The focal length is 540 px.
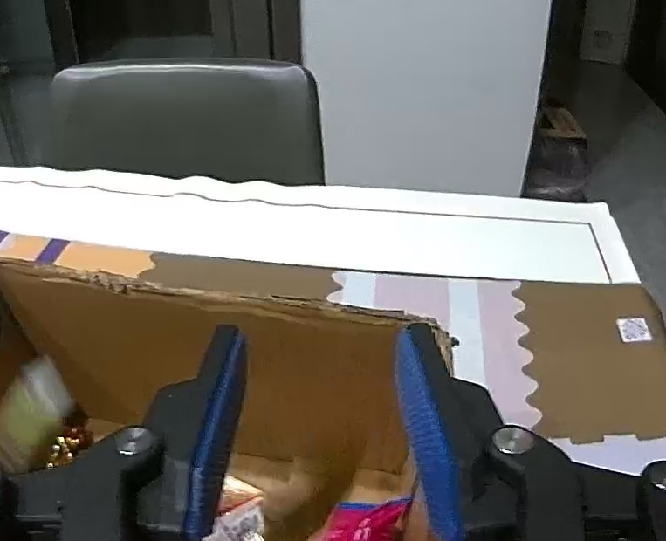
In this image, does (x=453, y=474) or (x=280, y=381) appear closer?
(x=453, y=474)

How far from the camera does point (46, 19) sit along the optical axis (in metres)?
1.31

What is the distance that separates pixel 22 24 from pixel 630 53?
3.27 meters

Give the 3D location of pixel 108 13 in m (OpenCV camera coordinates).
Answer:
(-1.477, -1.639, 3.007)

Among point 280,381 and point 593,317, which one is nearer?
point 280,381

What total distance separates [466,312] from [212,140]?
0.35 meters

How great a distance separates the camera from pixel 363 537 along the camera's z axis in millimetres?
237

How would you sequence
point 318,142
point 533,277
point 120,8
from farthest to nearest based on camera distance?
point 120,8
point 318,142
point 533,277

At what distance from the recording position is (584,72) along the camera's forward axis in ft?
9.25

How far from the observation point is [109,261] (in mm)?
479

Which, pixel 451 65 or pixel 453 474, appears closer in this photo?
pixel 453 474

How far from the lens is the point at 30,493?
69mm

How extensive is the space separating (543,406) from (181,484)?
13.12 inches

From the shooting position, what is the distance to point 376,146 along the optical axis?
136.9 centimetres

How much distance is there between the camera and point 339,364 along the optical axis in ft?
0.78

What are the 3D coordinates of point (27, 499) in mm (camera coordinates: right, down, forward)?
(-45, 37, 67)

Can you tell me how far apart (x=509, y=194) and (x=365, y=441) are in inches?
49.41

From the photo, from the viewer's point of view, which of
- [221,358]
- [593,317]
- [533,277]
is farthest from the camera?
[533,277]

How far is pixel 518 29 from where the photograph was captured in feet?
3.65

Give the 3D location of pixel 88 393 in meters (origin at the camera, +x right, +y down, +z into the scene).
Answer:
(-0.150, 0.081, 0.306)

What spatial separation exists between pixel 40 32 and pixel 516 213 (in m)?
1.55

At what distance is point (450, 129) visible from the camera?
1.31 meters

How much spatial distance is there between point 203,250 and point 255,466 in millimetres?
240
